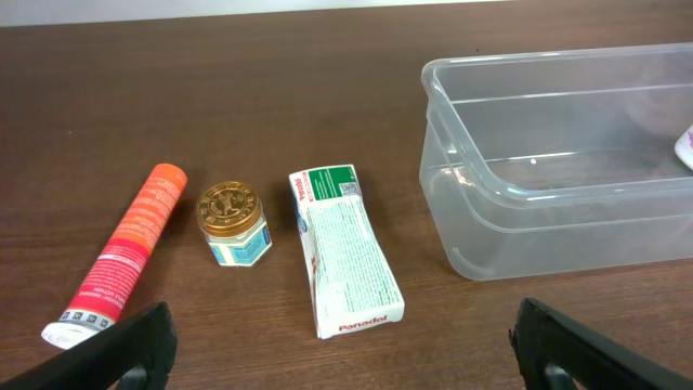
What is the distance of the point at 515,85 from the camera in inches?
10.30

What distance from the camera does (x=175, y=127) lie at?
35.7cm

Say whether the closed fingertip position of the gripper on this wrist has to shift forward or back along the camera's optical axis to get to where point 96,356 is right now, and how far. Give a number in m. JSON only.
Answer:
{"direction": "back", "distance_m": 0.028}

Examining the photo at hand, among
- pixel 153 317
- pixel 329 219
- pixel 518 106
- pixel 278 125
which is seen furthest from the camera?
pixel 278 125

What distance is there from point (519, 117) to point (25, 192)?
420mm

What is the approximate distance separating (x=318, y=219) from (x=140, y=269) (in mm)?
122

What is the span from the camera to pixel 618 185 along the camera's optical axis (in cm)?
17.8

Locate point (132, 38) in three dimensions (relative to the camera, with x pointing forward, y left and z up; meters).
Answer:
(0.491, 0.304, 0.222)

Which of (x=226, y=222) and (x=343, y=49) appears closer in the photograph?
(x=226, y=222)

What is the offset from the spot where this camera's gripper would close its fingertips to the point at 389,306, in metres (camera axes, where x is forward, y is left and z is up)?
(0.110, -0.025, -0.031)

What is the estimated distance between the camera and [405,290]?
24.0cm

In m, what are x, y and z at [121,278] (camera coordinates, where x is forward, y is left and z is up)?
(0.216, 0.140, -0.052)

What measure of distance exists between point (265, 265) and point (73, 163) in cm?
22.3

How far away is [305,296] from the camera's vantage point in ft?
0.777

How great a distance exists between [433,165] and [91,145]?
324mm

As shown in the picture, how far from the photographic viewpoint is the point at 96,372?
6.7 centimetres

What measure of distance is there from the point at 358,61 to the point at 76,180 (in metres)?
0.330

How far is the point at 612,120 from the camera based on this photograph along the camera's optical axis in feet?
0.984

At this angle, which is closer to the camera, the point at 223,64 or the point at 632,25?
the point at 223,64

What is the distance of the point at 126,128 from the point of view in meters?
0.357

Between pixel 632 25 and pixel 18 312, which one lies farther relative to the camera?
pixel 632 25

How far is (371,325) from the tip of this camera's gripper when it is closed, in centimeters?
12.6

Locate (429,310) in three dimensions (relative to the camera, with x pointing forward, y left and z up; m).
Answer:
(0.230, -0.053, -0.075)

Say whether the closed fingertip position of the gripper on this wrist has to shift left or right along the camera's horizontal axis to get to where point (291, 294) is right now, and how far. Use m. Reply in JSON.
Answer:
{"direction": "left", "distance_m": 0.037}

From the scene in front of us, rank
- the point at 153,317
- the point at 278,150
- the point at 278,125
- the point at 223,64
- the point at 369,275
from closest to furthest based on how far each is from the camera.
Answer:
the point at 153,317
the point at 369,275
the point at 278,150
the point at 278,125
the point at 223,64

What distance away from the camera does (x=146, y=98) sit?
393 millimetres

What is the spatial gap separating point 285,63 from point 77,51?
0.286 meters
